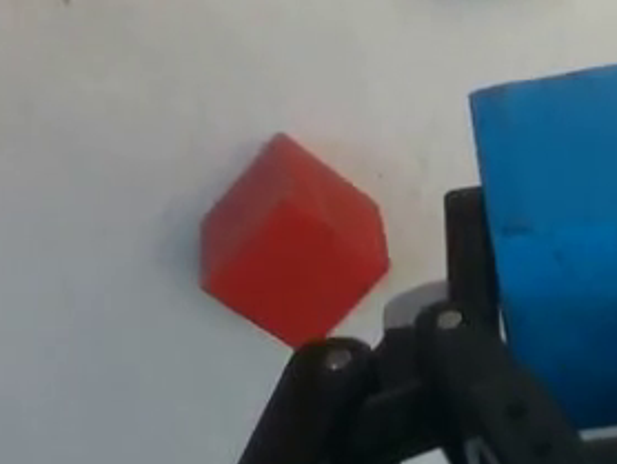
The red cube at <294, 238> is approximately 6.5 centimeters in width.
